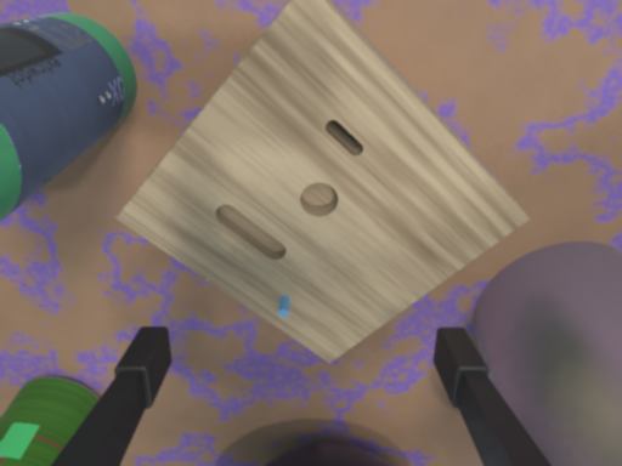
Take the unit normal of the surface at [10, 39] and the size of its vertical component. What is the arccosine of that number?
90°.
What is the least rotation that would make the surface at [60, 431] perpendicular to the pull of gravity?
90°.
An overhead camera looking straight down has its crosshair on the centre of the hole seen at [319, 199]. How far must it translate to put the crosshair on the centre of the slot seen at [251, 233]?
3.0 centimetres.
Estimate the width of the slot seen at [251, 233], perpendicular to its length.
0.9 centimetres.
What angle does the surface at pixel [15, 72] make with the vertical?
0°.
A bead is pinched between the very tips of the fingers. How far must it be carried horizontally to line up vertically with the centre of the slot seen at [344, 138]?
5.5 centimetres.
